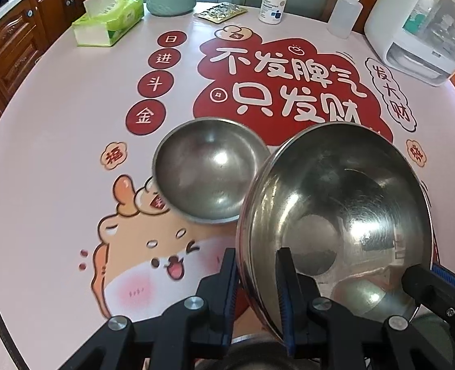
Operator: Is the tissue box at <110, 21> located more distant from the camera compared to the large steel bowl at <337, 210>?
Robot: Yes
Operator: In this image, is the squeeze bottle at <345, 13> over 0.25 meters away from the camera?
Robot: Yes
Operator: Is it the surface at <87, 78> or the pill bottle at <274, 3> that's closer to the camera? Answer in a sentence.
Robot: Comparing the surface at <87, 78> with the pill bottle at <274, 3>, the nearer to the camera is the surface at <87, 78>.
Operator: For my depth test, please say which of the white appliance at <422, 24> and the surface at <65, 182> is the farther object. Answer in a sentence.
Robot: Of the white appliance at <422, 24> and the surface at <65, 182>, the more remote from the camera is the white appliance at <422, 24>.
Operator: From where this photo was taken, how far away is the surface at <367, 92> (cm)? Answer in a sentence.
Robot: In camera coordinates, the surface at <367, 92> has a depth of 39.6 centimeters.
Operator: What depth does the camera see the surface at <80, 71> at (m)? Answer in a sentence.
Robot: The range from the camera to the surface at <80, 71> is 0.354 meters.
